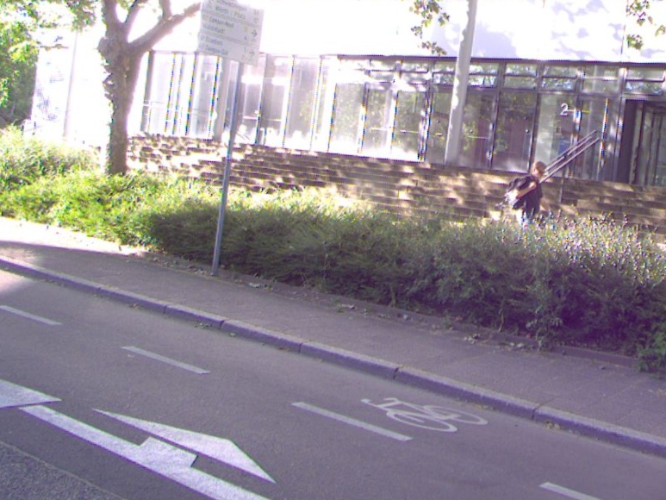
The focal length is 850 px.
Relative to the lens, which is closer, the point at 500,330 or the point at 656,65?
the point at 500,330

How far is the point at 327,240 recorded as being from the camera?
37.1 ft

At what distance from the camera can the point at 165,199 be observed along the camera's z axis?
1356 cm

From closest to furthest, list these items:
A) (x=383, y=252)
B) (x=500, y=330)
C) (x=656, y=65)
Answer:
(x=500, y=330), (x=383, y=252), (x=656, y=65)

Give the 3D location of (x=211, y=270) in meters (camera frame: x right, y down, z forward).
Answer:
(-1.61, 0.25, 12.08)

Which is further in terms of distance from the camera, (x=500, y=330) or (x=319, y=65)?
(x=319, y=65)

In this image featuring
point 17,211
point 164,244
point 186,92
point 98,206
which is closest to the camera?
point 164,244

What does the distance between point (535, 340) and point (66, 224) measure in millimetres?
8494

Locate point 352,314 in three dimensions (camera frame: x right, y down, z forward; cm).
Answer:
(25, 71, 994)

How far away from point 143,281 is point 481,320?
428cm

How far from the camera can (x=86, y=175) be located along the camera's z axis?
604 inches

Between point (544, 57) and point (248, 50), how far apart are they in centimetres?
1343

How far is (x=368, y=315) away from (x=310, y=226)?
2739 millimetres

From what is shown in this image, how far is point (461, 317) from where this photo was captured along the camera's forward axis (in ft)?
31.3

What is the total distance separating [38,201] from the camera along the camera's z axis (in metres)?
14.8

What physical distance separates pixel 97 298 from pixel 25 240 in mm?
3804

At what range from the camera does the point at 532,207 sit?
13.6 metres

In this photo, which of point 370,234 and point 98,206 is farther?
point 98,206

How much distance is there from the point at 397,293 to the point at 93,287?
3502 millimetres

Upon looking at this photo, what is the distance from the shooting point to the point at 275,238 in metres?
11.8

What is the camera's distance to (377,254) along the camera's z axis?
34.9 feet

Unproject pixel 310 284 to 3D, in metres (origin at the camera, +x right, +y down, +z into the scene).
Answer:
(-0.24, 0.41, 11.01)

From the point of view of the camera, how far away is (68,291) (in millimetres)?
10516
